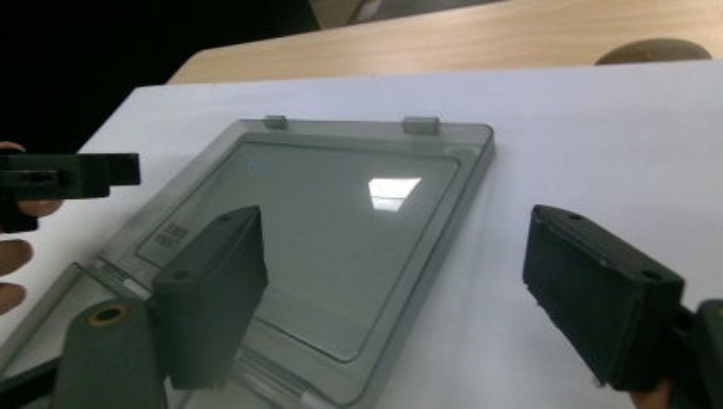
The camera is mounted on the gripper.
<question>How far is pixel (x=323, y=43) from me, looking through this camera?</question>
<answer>38 cm.</answer>
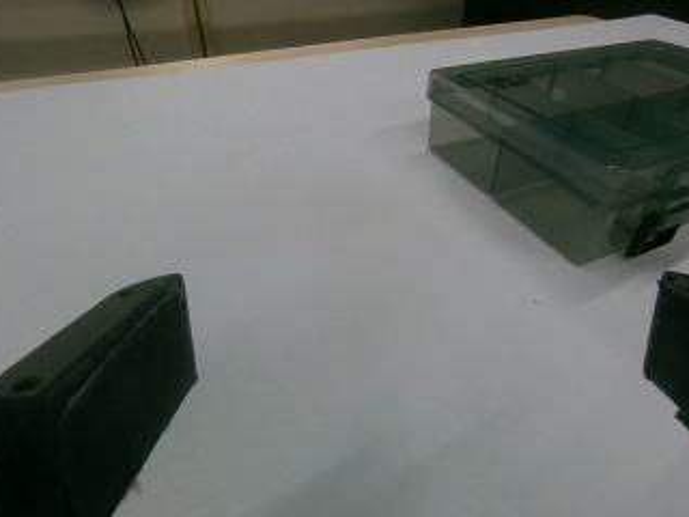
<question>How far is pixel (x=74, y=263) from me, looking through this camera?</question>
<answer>20 cm.</answer>
